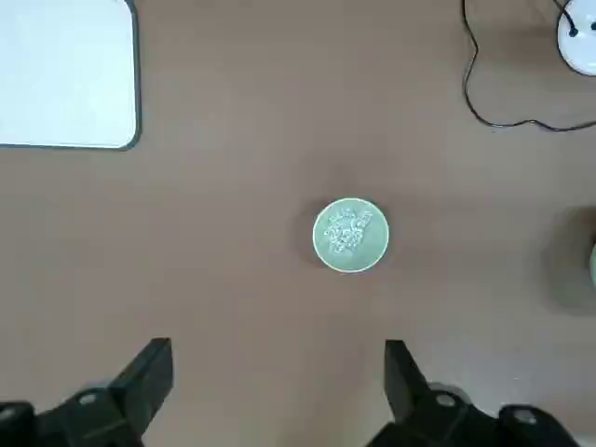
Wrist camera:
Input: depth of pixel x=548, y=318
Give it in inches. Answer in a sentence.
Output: It's 25.4 inches away.
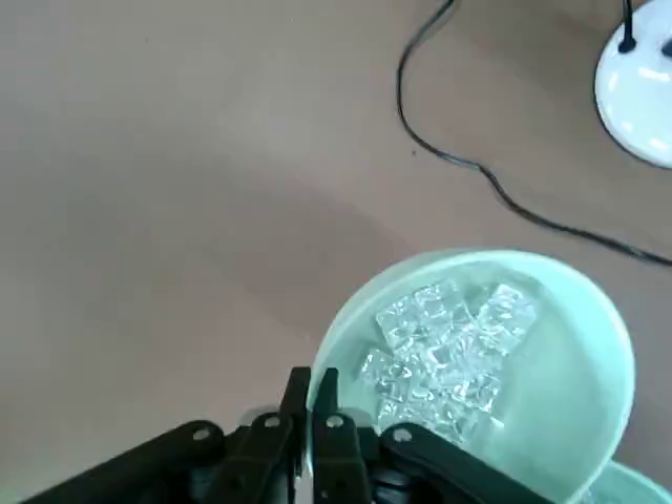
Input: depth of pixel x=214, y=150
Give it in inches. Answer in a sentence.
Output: It's 15.8 inches away.
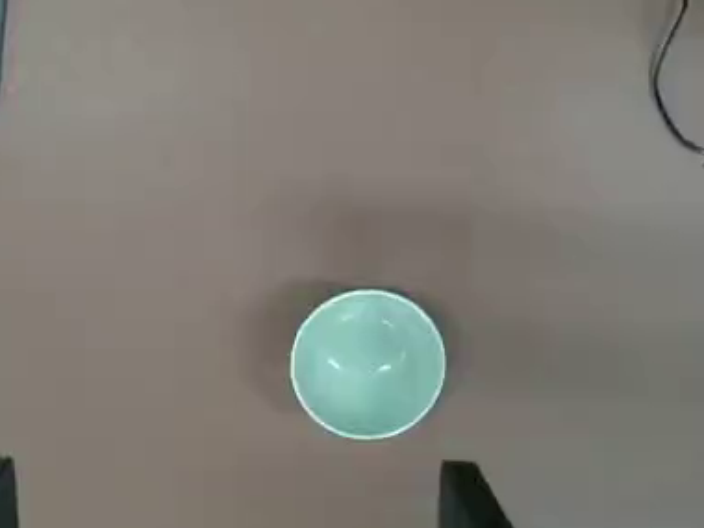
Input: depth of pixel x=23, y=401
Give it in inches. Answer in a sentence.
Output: It's 23.6 inches away.
